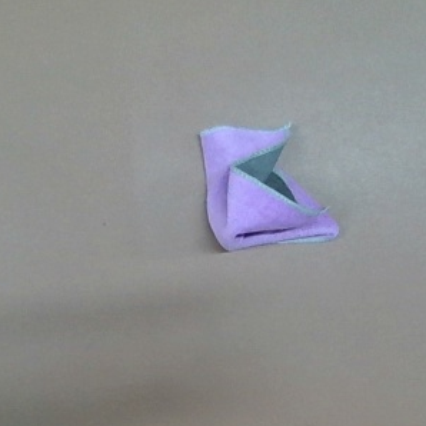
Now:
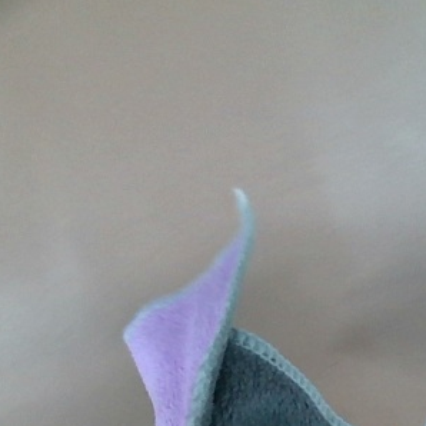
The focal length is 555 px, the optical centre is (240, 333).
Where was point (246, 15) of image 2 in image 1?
out of view
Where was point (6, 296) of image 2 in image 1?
out of view
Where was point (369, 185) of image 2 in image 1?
[159, 94]
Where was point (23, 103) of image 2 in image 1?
out of view
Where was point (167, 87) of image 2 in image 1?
out of view
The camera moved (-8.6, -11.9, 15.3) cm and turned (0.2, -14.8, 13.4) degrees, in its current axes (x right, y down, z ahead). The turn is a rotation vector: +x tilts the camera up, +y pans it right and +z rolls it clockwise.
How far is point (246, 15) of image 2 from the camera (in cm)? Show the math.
In image 1: out of view, so can't triangulate
Depth by eye ≈ 40.0 cm
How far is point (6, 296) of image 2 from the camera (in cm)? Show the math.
In image 1: out of view, so can't triangulate
Depth by eye ≈ 48.5 cm
